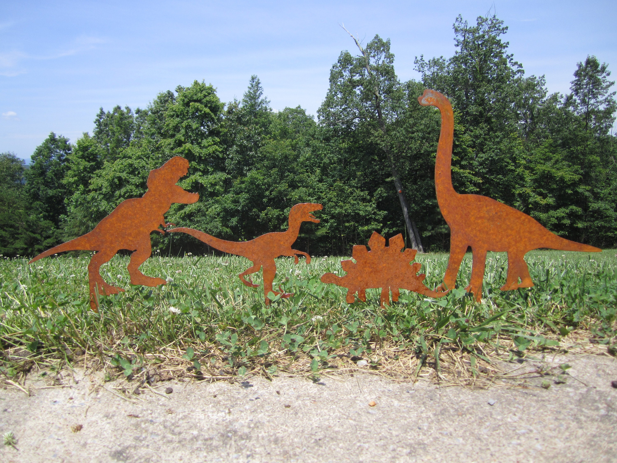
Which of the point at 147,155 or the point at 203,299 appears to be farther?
the point at 147,155

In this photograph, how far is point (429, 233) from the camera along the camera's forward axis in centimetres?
2375

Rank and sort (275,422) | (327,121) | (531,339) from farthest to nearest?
(327,121)
(531,339)
(275,422)

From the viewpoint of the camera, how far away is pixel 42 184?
123ft

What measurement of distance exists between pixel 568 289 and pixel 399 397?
182 cm

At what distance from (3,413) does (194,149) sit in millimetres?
22249

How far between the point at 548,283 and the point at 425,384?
1709mm

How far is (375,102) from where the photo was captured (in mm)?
22125

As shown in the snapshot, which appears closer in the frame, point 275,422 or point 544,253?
point 275,422

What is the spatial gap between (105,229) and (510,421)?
123 inches

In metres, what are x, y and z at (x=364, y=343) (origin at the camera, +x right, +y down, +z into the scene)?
(0.37, 0.74, 2.71)

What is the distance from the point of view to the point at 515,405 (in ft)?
6.98

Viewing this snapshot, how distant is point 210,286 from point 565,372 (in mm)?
2798

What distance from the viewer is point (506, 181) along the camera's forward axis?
2489cm

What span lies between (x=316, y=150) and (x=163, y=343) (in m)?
24.7

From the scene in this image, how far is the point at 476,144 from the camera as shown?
78.6ft

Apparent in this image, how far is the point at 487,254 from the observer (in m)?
7.63

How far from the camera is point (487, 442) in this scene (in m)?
1.89

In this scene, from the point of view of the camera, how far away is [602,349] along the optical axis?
8.44 feet

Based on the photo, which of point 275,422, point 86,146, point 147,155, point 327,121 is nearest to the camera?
point 275,422

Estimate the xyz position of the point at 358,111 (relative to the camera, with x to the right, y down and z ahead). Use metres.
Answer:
(2.70, -6.51, 22.08)

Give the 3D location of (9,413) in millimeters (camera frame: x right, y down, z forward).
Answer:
(-1591, 969, 2172)

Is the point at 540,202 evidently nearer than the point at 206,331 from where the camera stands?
No
